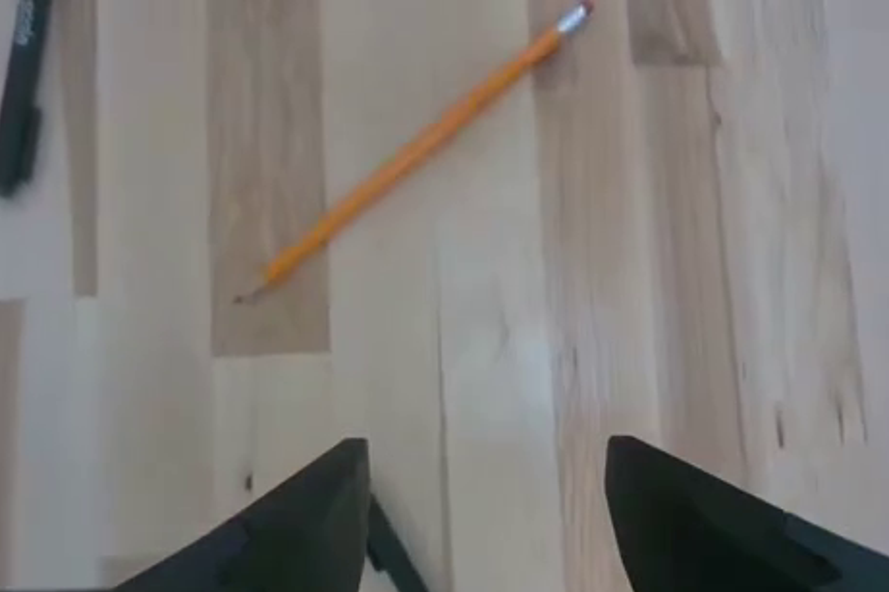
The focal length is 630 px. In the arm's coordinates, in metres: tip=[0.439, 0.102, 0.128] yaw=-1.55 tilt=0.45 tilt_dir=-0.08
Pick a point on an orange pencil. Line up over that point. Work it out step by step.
Orange pencil: pixel (457, 116)
Spot straight below the gripper: (440, 429)
Error right in the picture: about 0.008 m
Error up in the picture: about 0.126 m
Picture right, in the arm's axes = (cos(yaw), sin(yaw)) = (cos(-1.55), sin(-1.55)) = (0.021, -1.000)
Picture up, in the arm's axes = (-sin(yaw), cos(yaw)) = (1.000, 0.021)
Move = error right * picture right + error up * picture up = 0.008 * (0.021, -1.000) + 0.126 * (1.000, 0.021) = (0.126, -0.005) m
Goal = tip + move = (0.439, 0.102) + (0.126, -0.005) = (0.565, 0.097) m
Distance to move = sqrt(0.126^2 + (-0.005)^2) = 0.126 m
Lined up before the move (within 0.02 m)? 0.126 >= 0.02, so no
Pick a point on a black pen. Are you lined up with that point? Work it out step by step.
Black pen: pixel (16, 135)
Spot straight below the gripper: (440, 429)
Error right in the picture: about -0.164 m
Error up in the picture: about 0.112 m
Picture right, in the arm's axes = (cos(yaw), sin(yaw)) = (cos(-1.55), sin(-1.55)) = (0.021, -1.000)
Picture up, in the arm's axes = (-sin(yaw), cos(yaw)) = (1.000, 0.021)
Move = error right * picture right + error up * picture up = -0.164 * (0.021, -1.000) + 0.112 * (1.000, 0.021) = (0.109, 0.166) m
Goal = tip + move = (0.439, 0.102) + (0.109, 0.166) = (0.548, 0.268) m
Distance to move = sqrt(0.109^2 + 0.166^2) = 0.199 m
Lined up (within 0.02 m)? 0.199 >= 0.02, so no
